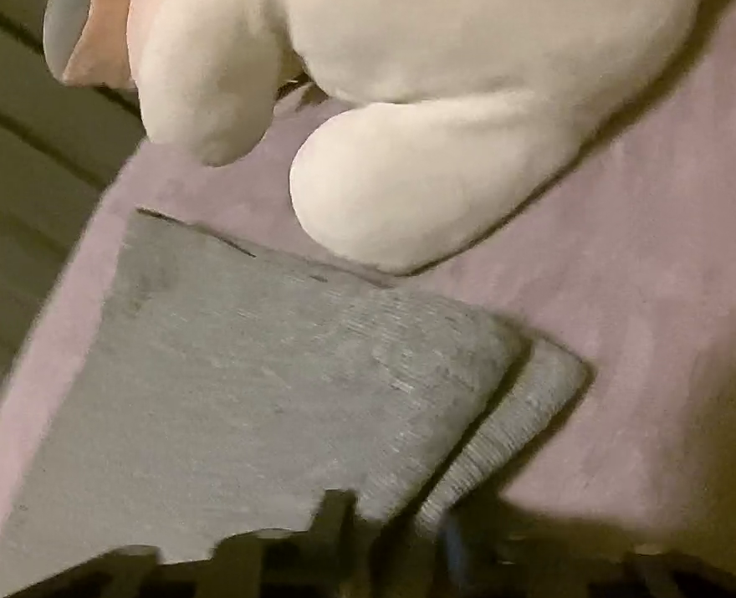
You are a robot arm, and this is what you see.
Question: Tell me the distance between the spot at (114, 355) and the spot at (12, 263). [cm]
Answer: Looks like 95.6 centimetres.

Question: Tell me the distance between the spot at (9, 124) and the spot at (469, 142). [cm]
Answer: Looks like 116.6 centimetres.

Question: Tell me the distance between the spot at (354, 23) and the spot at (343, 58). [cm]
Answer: Looks like 1.6 centimetres.

